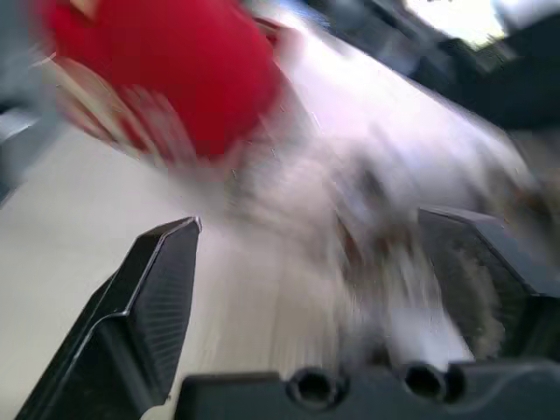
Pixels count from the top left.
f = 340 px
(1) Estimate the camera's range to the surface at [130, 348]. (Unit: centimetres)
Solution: 6.5
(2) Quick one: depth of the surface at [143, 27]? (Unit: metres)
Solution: 0.122
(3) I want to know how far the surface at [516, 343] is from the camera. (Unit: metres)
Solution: 0.063
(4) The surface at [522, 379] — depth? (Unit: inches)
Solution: 1.9
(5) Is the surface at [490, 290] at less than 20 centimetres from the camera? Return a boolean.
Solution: True
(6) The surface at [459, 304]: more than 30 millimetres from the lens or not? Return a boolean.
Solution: True
